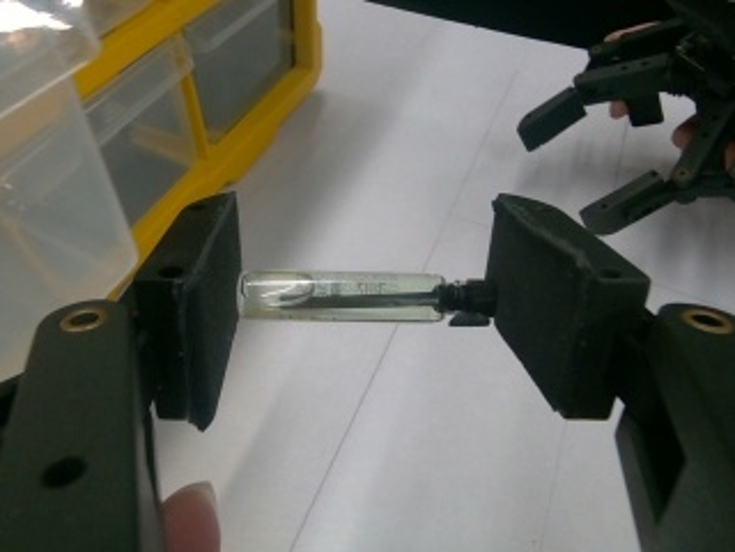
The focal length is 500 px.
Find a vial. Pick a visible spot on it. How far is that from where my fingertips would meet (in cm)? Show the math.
Where the fingertips would meet: at (355, 254), depth ≈ 10.8 cm
Vial: at (281, 293), depth ≈ 9.5 cm
Ahead = object depth - fingertip depth = 9.5 - 10.8 = -1.3 cm
Right of the fingertips ≈ -1.5 cm
Down from the fingertips ≈ 0.8 cm
Straight-line distance = √(ahead² + right² + down²) = √((-1.3)² + (-1.5)² + 0.8²) = 2.1 cm
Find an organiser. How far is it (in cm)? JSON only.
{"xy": [240, 35], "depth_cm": 30.1}
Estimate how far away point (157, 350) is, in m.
0.081
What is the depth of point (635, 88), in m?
0.286
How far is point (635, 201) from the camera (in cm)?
25.8
